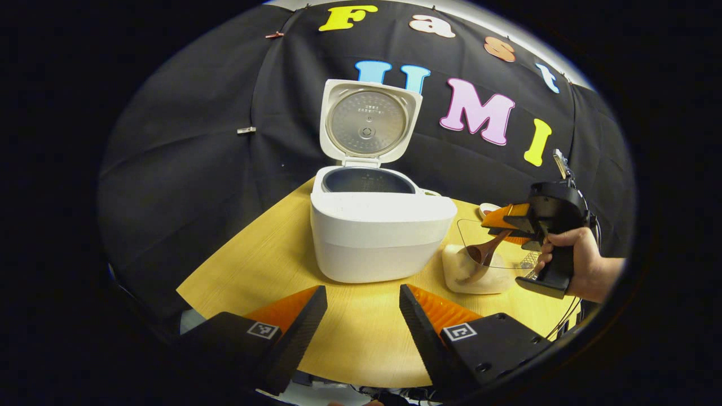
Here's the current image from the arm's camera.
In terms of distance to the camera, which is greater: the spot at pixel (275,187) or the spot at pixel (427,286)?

That would be the spot at pixel (275,187).

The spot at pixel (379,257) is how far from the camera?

Depth: 25.9 centimetres.

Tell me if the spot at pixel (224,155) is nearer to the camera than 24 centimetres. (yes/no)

No.

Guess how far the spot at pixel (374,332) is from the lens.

It's roughly 22.6 centimetres from the lens.

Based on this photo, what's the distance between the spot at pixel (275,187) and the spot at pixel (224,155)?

I get 33.7 centimetres.

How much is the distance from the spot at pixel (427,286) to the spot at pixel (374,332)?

My estimate is 15.9 centimetres.

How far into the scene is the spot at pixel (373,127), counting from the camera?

Roughly 41.6 centimetres from the viewpoint.

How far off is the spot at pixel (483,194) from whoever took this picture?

Around 73.9 centimetres.

